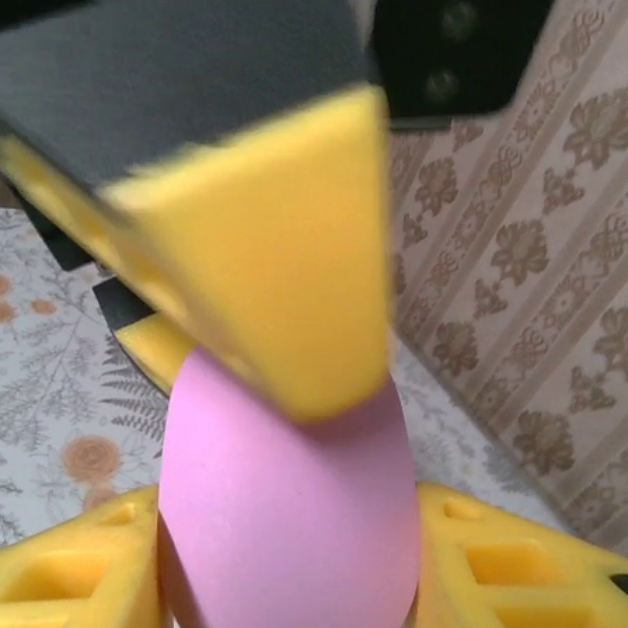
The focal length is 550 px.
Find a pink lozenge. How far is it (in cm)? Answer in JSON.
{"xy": [292, 530], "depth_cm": 7.8}
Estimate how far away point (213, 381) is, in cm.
8.8
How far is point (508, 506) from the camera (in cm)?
49.2
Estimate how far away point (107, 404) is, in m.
0.438
